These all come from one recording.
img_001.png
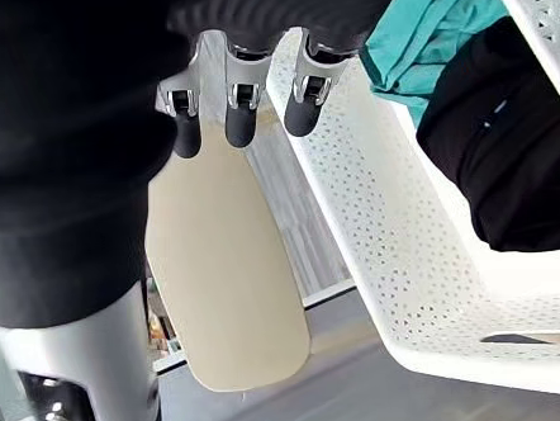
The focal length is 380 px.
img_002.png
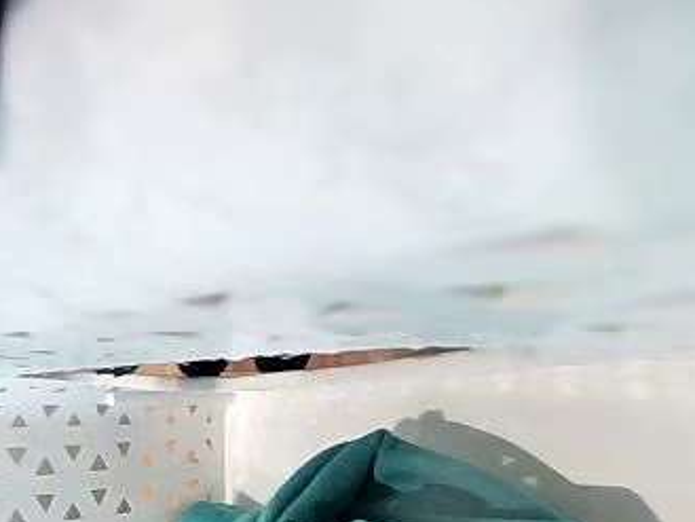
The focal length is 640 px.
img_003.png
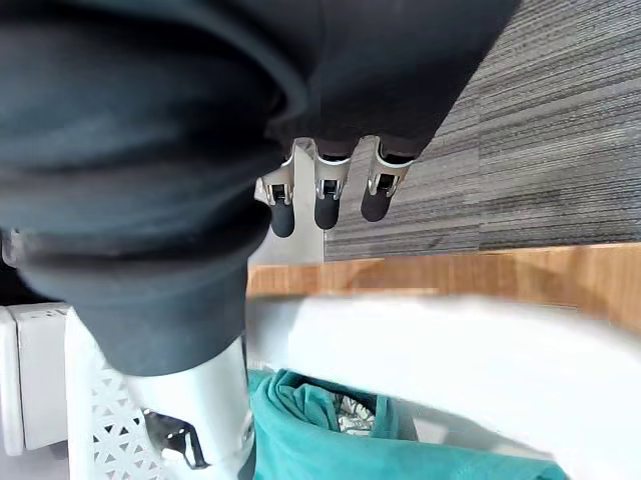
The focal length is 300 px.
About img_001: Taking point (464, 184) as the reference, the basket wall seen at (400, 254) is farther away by 10.7 cm.
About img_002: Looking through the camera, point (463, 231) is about 5.6 cm away.
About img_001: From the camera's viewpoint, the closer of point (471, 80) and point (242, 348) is point (471, 80).
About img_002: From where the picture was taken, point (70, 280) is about 7.6 cm away.
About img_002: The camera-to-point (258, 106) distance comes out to 5.0 cm.
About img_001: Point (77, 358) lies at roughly 6.0 cm from the camera.
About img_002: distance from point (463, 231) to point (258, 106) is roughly 2.1 cm
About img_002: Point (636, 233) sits 5.3 cm from the camera.
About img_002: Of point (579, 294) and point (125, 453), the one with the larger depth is point (125, 453).
